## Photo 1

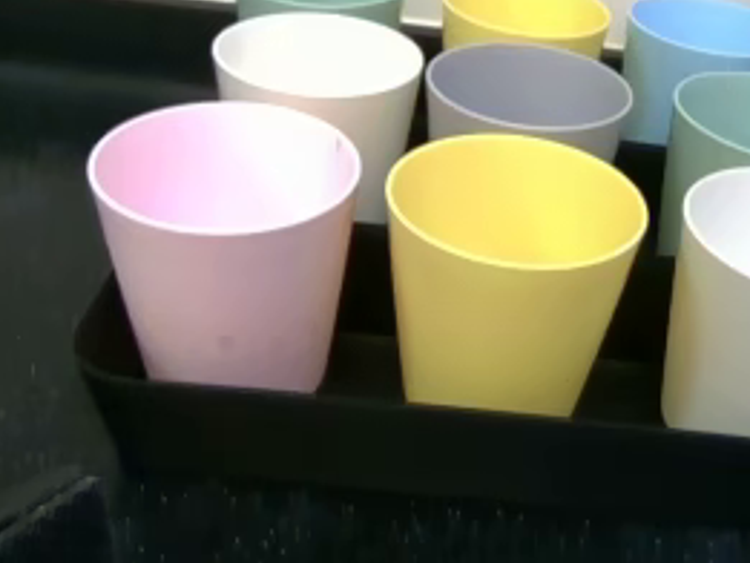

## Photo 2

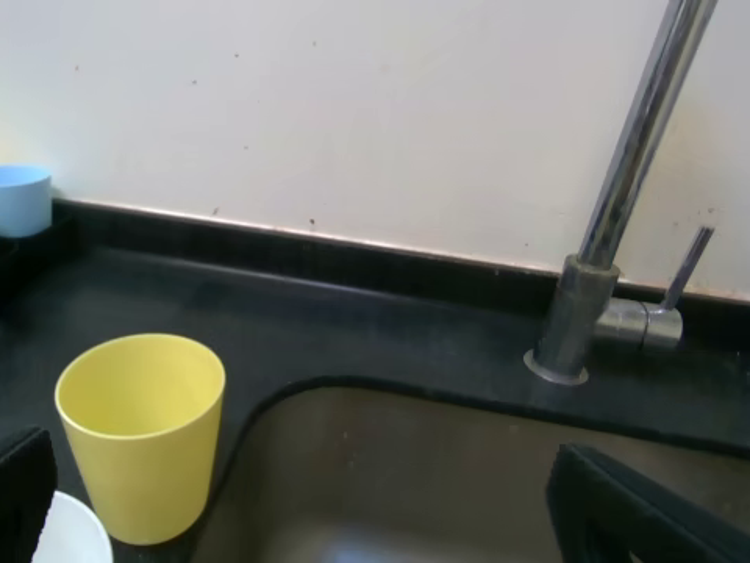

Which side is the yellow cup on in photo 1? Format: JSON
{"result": "right"}
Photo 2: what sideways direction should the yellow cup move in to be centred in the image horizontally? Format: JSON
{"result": "right"}
